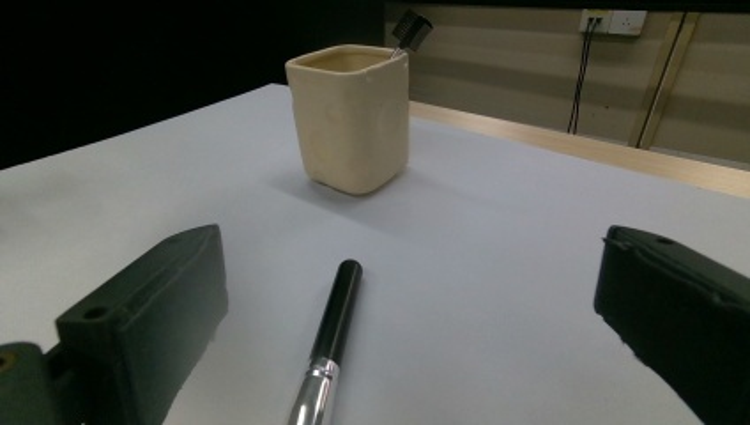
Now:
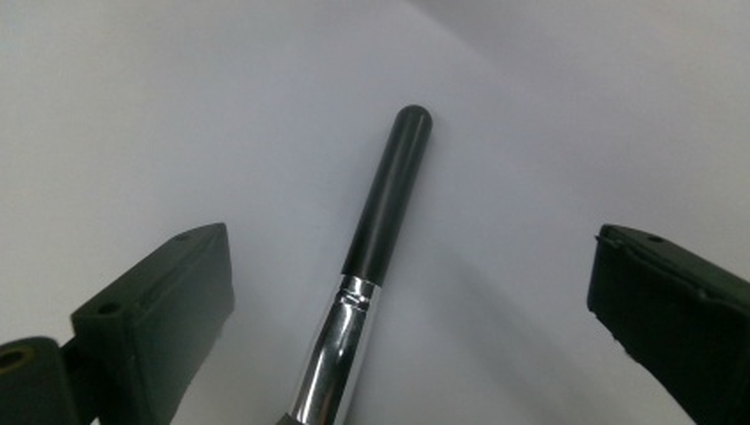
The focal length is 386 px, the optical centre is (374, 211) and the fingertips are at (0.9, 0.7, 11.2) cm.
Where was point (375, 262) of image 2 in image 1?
[337, 348]
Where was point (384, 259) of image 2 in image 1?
[341, 349]
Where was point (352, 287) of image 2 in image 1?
[320, 365]
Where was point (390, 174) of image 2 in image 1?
[340, 290]
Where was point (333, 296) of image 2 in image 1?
[304, 373]
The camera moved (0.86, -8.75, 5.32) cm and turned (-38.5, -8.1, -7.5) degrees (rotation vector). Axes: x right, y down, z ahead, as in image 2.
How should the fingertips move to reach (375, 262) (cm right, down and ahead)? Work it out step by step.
In image 1: (337, 348)
Lens distortion: small
With the camera's turn undone = (337, 348) rotated by (38.5, 8.1, 7.5) degrees = (394, 76)
Shift in y = 76 - 262 = -186 px
Pixels from centre = 76 - 211 = -135 px
Depth = (focal length * move down - pixels from centre * move ahead) / shift = (386 * (-8.75) - (-135) * 5.32) / (-186) = (-3377.5 - (-718.2)) / (-186) = -2659.3 / (-186) = 14.3 cm
Right of the camera = (x - centre x) * depth / focal length = (375 - 374) * 14.3 / 386 = 0.0 cm
Down from the camera = (y - centre y) * depth / focal length = (262 - 211) * 14.3 / 386 = 1.9 cm
From the fingertips = (right, down, depth) - fingertips = (0.0, 1.9, 14.3) - (0.9, 0.7, 11.2) = (-0.9, 1.2, 3.1) cm
Between the fingers? no
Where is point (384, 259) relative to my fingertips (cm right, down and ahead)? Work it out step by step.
In image 1: (341, 349)
Lens distortion: small
With the camera's turn undone = (341, 349) rotated by (38.5, 8.1, 7.5) degrees = (398, 78)
Shift in y = 78 - 259 = -181 px
Pixels from centre = 78 - 211 = -133 px
Depth = (focal length * move down - pixels from centre * move ahead) / shift = (386 * (-8.75) - (-133) * 5.32) / (-181) = (-3377.5 - (-707.56)) / (-181) = -2669.94 / (-181) = 14.8 cm
Right of the camera = (x - centre x) * depth / focal length = (384 - 374) * 14.8 / 386 = 0.4 cm
Down from the camera = (y - centre y) * depth / focal length = (259 - 211) * 14.8 / 386 = 1.8 cm
From the fingertips = (right, down, depth) - fingertips = (0.4, 1.8, 14.8) - (0.9, 0.7, 11.2) = (-0.5, 1.1, 3.6) cm
Between the fingers? no
